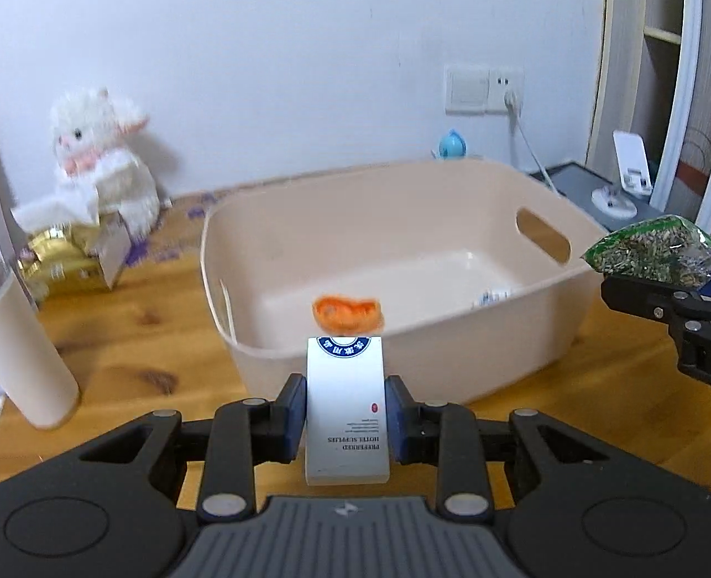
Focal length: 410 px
Question: Tell me how far into the scene the spot at (82,416) sits, measured from the camera.
Answer: The spot at (82,416) sits about 0.298 m away.

Question: Of the two, the spot at (559,76) and the spot at (404,20), which one is farther back?
Answer: My answer is the spot at (559,76).

Question: Report the depth value at the spot at (500,54).
Answer: 0.644 m or so.

Question: Determine the distance from the spot at (500,54) to the spot at (442,62).
Answer: It's about 0.126 m.

Question: What's the camera-distance offset of the spot at (367,114) beyond the spot at (83,345)?
Answer: by 0.291 m

Question: what is distance of the spot at (442,62) to the camera
Answer: That's 0.631 m.

